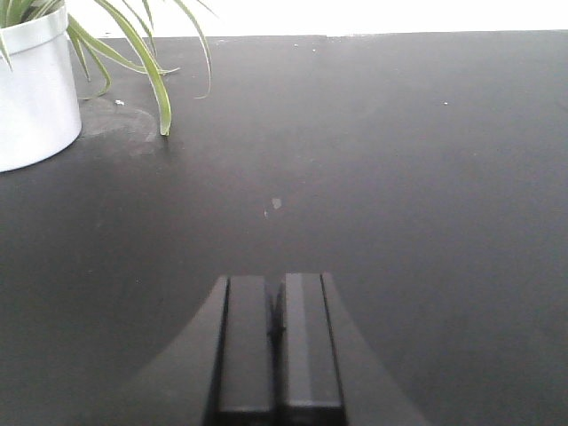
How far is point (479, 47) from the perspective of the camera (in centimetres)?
67.3

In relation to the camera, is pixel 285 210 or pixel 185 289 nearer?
pixel 185 289

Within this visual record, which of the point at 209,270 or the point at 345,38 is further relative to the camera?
the point at 345,38

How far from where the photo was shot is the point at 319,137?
46.3 centimetres

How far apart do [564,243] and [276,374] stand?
31.9 centimetres

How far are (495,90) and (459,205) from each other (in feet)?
0.844

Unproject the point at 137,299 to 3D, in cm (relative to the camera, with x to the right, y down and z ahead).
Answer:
(-8.9, 6.9, 28.8)

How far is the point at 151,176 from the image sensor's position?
41.1cm

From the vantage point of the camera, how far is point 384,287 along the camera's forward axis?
0.956ft

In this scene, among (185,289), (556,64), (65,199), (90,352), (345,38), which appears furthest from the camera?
(345,38)

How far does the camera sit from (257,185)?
39.5 cm

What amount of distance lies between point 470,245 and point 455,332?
8.4 cm

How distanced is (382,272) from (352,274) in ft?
0.069

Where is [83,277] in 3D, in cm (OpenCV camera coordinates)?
(-13.1, 5.8, 30.3)

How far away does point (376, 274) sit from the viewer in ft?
0.990

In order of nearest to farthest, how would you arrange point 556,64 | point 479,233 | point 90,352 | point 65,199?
point 90,352 → point 479,233 → point 65,199 → point 556,64

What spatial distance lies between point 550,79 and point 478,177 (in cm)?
28.2

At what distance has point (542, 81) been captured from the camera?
1.853ft

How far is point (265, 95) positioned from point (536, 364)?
1.352ft

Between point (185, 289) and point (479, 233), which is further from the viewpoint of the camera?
point (479, 233)

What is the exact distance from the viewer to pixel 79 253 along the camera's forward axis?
1.064 feet

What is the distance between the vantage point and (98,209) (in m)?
0.370

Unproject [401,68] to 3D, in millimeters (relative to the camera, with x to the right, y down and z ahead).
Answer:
(177, -174, 611)
